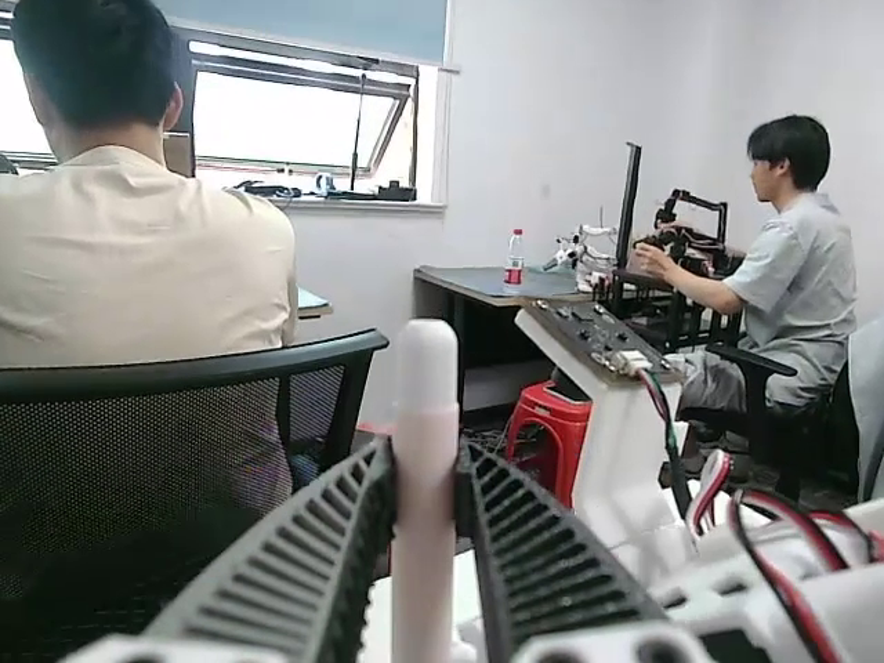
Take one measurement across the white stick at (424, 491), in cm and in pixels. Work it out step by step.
Physical size ≈ 1.1 cm
Opposite edges: (397, 491), (451, 492)
Size in pixels = √((451 - 397)² + (492 - 491)²) = 54 px
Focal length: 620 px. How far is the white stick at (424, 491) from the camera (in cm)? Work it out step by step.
Depth = focal length × physical size / size in pixels = 620 × 1.1 / 54 = 12.6 cm
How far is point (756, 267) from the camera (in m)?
1.831
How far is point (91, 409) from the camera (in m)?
0.565
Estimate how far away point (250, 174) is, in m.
2.178
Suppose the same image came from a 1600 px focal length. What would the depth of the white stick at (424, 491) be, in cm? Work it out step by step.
Depth = focal length × physical size / size in pixels = 1600 × 1.1 / 54 = 32.6 cm
